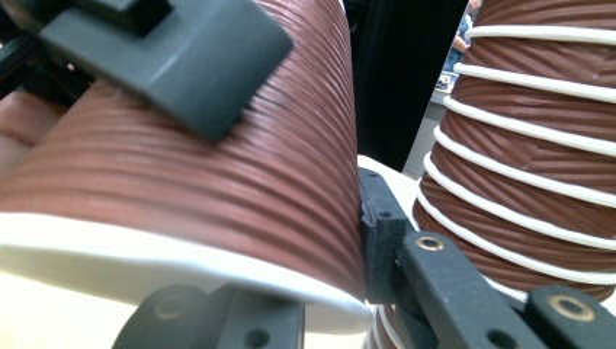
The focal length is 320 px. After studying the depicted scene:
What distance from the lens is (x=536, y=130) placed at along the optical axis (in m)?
0.103

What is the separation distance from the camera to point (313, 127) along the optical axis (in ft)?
0.237

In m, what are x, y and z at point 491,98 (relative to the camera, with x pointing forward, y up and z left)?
(0.113, 0.027, -0.067)

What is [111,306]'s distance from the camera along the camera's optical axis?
9.87 inches

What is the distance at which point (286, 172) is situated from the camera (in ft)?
0.202

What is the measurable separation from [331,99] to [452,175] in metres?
0.071

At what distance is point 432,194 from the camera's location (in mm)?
140

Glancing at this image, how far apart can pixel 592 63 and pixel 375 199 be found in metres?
0.077

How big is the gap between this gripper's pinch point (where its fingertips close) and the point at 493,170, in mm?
59

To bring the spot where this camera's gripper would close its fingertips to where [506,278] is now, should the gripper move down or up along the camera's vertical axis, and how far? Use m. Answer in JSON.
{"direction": "down", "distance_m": 0.027}

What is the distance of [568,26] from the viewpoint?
0.095m

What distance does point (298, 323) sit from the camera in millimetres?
53

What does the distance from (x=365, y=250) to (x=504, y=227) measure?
68mm

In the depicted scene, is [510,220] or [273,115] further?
[510,220]

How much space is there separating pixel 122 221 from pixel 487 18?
0.138 meters

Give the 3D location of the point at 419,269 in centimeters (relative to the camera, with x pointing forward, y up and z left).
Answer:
(6.4, -2.0, -2.3)

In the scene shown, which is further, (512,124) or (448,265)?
(512,124)

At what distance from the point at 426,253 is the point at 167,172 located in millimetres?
55

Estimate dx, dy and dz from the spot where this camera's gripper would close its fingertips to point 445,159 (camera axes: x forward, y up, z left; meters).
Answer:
(0.020, 0.013, -0.049)

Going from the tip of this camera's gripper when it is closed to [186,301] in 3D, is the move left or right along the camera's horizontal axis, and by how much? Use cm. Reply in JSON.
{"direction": "left", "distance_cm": 3.1}

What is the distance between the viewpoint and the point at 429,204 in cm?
14.1

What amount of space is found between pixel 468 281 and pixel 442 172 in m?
0.079

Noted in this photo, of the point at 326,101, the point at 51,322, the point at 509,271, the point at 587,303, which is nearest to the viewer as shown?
the point at 587,303

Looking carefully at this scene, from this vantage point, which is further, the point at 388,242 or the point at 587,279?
the point at 587,279

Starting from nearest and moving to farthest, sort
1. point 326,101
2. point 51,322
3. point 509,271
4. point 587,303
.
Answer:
point 587,303, point 326,101, point 509,271, point 51,322

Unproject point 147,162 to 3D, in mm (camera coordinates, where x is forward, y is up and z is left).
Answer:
(62, 2, 31)

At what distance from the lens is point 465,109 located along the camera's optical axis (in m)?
0.121
